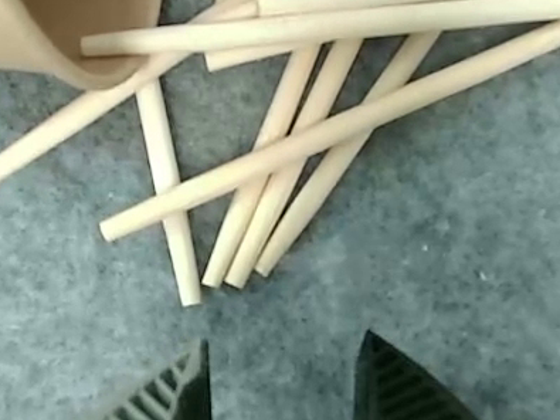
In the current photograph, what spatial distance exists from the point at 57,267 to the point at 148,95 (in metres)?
0.04

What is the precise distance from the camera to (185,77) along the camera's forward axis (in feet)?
0.41

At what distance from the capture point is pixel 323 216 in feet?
0.40

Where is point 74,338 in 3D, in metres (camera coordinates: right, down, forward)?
(-0.040, 0.025, 0.123)

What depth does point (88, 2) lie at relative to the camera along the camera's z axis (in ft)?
0.38

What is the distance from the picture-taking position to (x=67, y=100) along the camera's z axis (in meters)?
0.12

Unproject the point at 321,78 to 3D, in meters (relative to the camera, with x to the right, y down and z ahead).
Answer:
(0.007, -0.024, 0.119)

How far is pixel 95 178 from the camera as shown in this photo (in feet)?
0.40

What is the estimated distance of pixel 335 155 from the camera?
11.8cm

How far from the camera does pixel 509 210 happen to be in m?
0.12

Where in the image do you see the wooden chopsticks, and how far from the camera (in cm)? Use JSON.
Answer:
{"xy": [366, 97], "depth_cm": 11.9}

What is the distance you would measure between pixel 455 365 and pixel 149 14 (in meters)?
0.09

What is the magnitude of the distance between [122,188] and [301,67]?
0.133 feet

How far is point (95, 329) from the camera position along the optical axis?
0.402 ft

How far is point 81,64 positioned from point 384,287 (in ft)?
0.22
